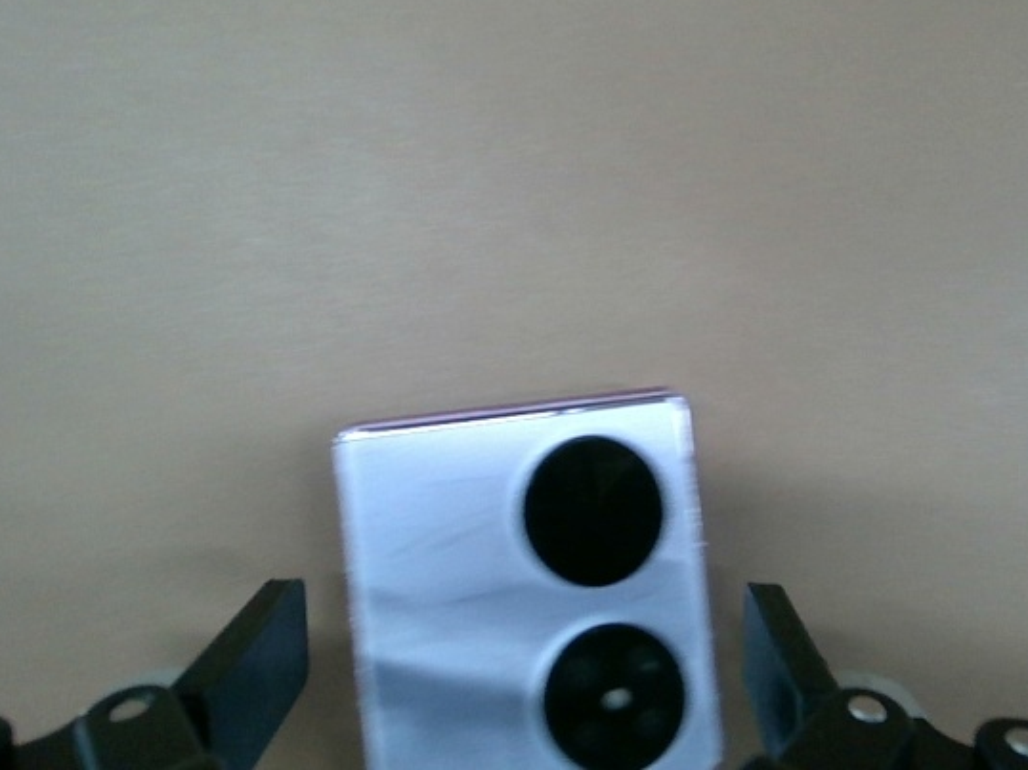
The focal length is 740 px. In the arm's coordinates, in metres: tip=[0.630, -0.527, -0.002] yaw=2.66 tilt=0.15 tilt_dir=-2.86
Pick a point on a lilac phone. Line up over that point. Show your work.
Lilac phone: pixel (530, 589)
Going straight down, the gripper lands at: (527, 599)
Error right in the image ~ 0.000 m
Error up in the image ~ 0.006 m
Image right, in the arm's axes = (cos(yaw), sin(yaw)) = (cos(2.66), sin(2.66)) = (-0.886, 0.463)
Image up, in the arm's axes = (-sin(yaw), cos(yaw)) = (-0.463, -0.886)
Move = error right * image right + error up * image up = 0.000 * (-0.886, 0.463) + 0.006 * (-0.463, -0.886) = (-0.003, -0.005) m
Goal = tip + move = (0.630, -0.527) + (-0.003, -0.005) = (0.627, -0.532) m
Distance to move = sqrt((-0.003)**2 + (-0.005)**2) = 0.006 m
Already lined up (within 0.02 m)? 0.006 < 0.02, so yes
